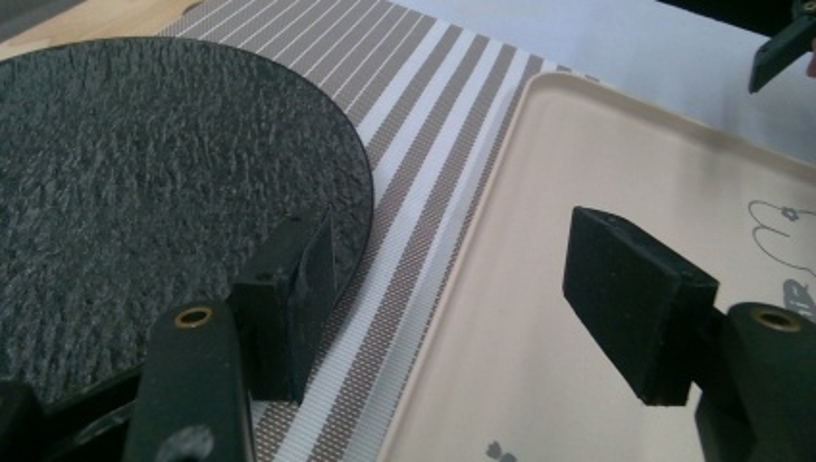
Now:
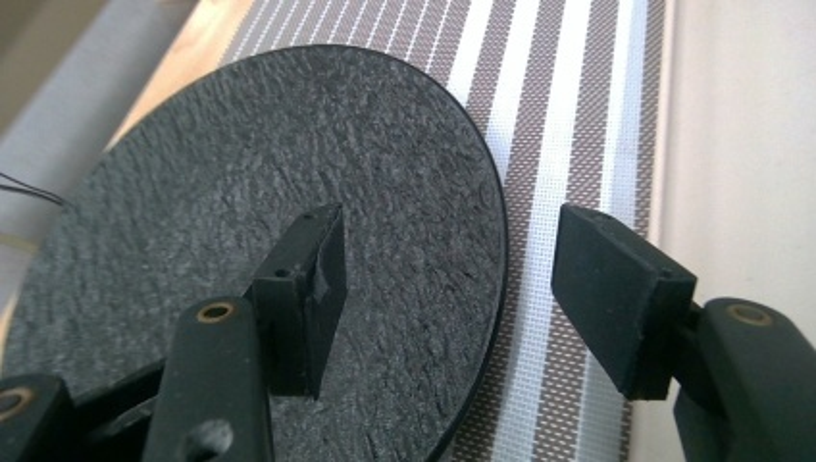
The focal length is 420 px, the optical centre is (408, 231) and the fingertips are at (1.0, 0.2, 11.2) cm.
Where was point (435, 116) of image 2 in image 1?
[343, 146]
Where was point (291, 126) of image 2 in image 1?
[222, 109]
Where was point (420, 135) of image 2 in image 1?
[327, 155]
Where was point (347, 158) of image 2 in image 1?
[262, 150]
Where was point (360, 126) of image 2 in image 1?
[282, 131]
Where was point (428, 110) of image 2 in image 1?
[338, 140]
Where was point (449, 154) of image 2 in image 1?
[344, 175]
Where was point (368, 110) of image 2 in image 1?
[292, 122]
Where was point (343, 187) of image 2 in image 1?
[253, 172]
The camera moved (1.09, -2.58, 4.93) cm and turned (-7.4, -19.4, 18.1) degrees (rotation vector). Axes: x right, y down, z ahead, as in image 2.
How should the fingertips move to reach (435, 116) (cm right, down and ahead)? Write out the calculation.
In image 1: (343, 146)
Lens distortion: small
Corrected for the turn = (343, 146) rotated by (7.4, 19.4, -18.1) degrees = (452, 91)
Shift in y = 91 - 116 = -25 px
Pixels from centre = 91 - 231 = -140 px
Depth = (focal length · move down - pixels from centre · move ahead) / shift = (420 · (-2.58) - (-140) · 4.93) / (-25) = (-1083.6 - (-690.2)) / (-25) = -393.4 / (-25) = 15.7 cm
Right of the camera = (x - centre x) · depth / focal length = (435 - 408) · 15.7 / 420 = 1.0 cm
Down from the camera = (y - centre y) · depth / focal length = (116 - 231) · 15.7 / 420 = -4.3 cm
Offset = (right, down, depth) - fingertips = (1.0, -4.3, 15.7) - (1.0, 0.2, 11.2) = (0.0, -4.5, 4.5) cm
Between the fingers? no
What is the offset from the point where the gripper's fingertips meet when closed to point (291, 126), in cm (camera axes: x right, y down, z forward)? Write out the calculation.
In image 1: (222, 109)
Lens distortion: small
Corrected for the turn = (222, 109) rotated by (7.4, 19.4, -18.1) degrees = (335, 103)
Shift in x = 335 - 291 = 44 px
Pixels from centre = 335 - 408 = -73 px
Depth = (focal length · move right - pixels from centre · move ahead) / shift = (420 · 1.09 - (-73) · 4.93) / 44 = (457.8 - (-359.89)) / 44 = 817.69 / 44 = 18.6 cm
Right of the camera = (x - centre x) · depth / focal length = (291 - 408) · 18.6 / 420 = -5.2 cm
Down from the camera = (y - centre y) · depth / focal length = (126 - 231) · 18.6 / 420 = -4.7 cm
Offset = (right, down, depth) - fingertips = (-5.2, -4.7, 18.6) - (1.0, 0.2, 11.2) = (-6.2, -4.9, 7.4) cm
Between the fingers? no
